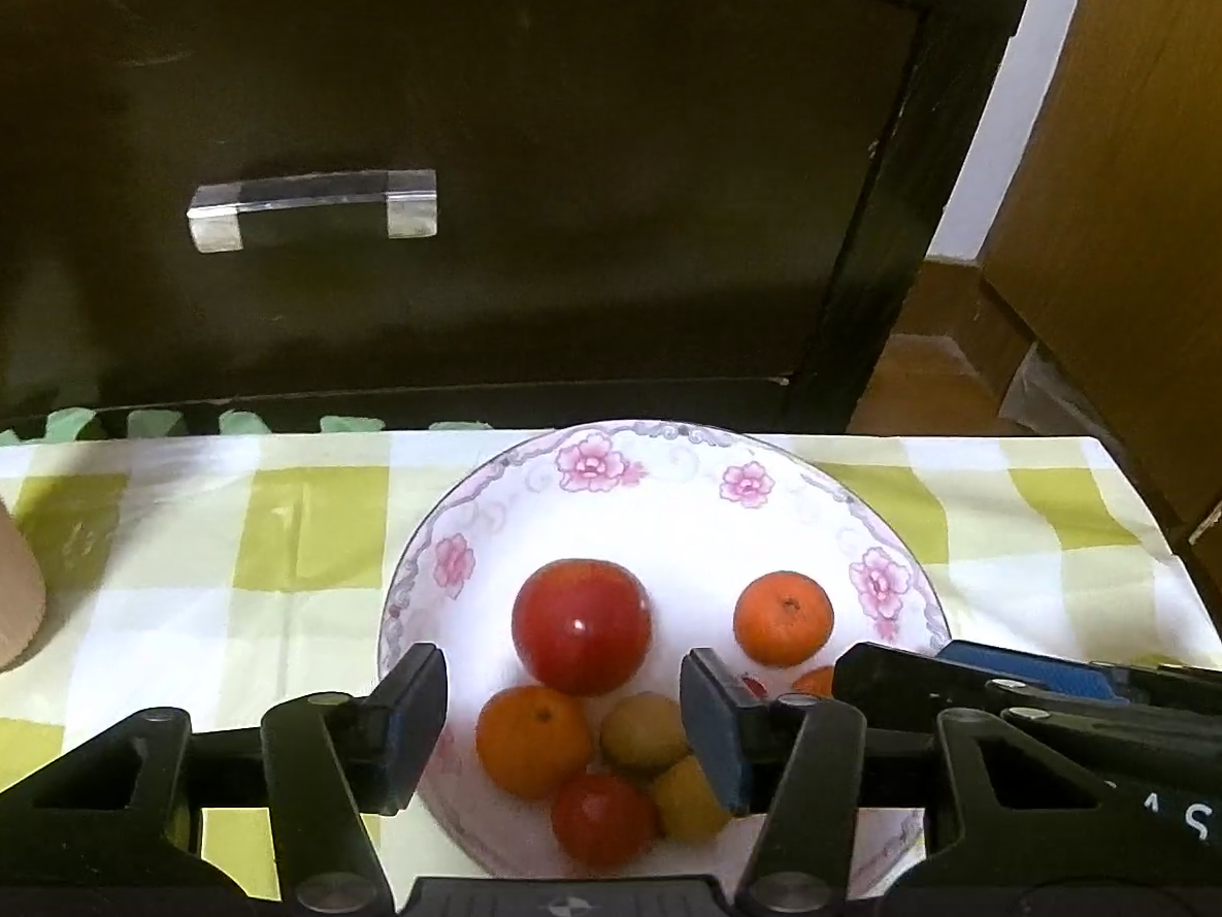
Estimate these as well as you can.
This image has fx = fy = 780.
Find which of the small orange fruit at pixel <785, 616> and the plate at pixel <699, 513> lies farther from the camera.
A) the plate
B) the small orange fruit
A)

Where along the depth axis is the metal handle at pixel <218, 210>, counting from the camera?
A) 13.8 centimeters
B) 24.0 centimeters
B)

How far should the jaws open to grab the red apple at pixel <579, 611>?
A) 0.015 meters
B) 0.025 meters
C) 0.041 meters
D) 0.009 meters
C)

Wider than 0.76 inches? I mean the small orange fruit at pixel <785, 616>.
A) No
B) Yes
B)

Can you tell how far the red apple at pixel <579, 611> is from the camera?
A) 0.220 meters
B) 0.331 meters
A)

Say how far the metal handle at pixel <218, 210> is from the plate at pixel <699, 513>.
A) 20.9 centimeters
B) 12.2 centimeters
A)

